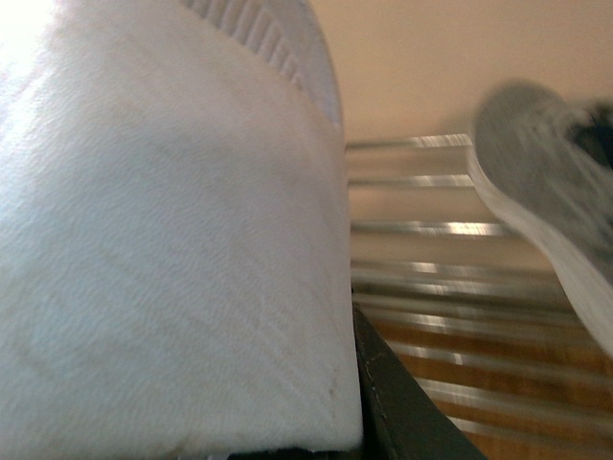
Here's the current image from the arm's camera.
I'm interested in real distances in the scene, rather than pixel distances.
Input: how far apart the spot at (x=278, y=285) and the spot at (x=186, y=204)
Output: 20 mm.
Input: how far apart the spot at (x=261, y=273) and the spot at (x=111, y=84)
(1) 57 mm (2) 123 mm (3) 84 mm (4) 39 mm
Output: (4) 39 mm
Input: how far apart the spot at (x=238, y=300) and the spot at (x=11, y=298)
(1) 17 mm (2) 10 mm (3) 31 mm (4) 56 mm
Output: (3) 31 mm
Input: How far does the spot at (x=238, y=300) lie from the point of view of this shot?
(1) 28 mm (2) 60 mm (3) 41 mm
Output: (2) 60 mm
